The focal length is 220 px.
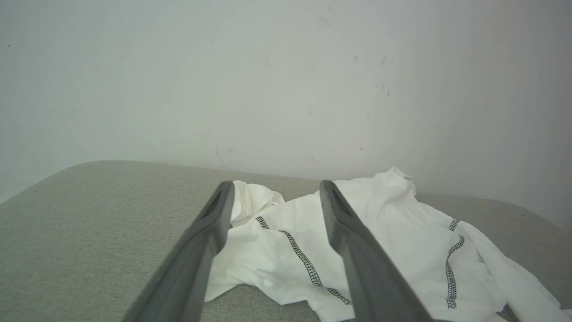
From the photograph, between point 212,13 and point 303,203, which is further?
point 212,13

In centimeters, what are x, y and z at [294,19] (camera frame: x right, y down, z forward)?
(2.2, -29.6, 47.3)

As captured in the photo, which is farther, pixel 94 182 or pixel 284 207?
pixel 94 182

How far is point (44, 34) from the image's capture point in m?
0.478

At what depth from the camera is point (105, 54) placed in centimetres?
50.2

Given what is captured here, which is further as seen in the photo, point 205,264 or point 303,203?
point 303,203

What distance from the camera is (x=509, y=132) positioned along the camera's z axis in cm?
57.1

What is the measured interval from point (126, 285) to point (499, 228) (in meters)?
0.578

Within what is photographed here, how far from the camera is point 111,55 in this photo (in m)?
0.504

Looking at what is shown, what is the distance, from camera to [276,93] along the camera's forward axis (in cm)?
54.0

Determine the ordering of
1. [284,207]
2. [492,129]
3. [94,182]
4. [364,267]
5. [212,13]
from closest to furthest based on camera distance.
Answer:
[364,267] < [284,207] < [94,182] < [212,13] < [492,129]

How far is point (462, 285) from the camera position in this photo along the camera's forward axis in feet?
0.803

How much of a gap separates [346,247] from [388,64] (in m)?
0.542

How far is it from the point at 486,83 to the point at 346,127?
1.160 feet

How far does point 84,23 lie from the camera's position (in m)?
0.473

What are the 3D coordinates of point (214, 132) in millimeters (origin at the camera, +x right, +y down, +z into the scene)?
(-184, -62, 585)

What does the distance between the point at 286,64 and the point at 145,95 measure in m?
0.358

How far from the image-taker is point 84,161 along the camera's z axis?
621mm

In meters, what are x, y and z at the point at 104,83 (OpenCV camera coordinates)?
(-0.445, -0.179, 0.531)

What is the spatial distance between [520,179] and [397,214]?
0.621 meters

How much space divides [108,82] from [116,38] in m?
0.107

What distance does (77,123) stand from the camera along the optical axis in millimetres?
573

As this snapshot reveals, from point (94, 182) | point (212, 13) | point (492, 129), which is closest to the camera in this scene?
point (94, 182)
